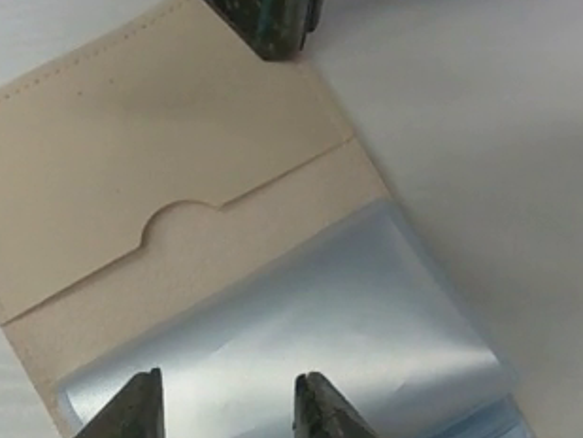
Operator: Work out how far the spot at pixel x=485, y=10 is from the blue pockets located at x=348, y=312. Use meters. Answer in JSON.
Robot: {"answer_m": 0.09}
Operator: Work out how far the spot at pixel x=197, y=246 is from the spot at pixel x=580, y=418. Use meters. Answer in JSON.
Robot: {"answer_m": 0.11}
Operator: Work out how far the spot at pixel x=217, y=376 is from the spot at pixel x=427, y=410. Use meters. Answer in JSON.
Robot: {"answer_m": 0.05}
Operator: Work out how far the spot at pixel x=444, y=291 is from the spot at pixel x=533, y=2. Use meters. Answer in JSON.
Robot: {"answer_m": 0.08}
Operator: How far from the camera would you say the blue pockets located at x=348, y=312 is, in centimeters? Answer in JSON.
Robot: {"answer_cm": 20}
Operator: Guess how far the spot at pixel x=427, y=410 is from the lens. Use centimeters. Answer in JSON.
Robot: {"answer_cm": 19}
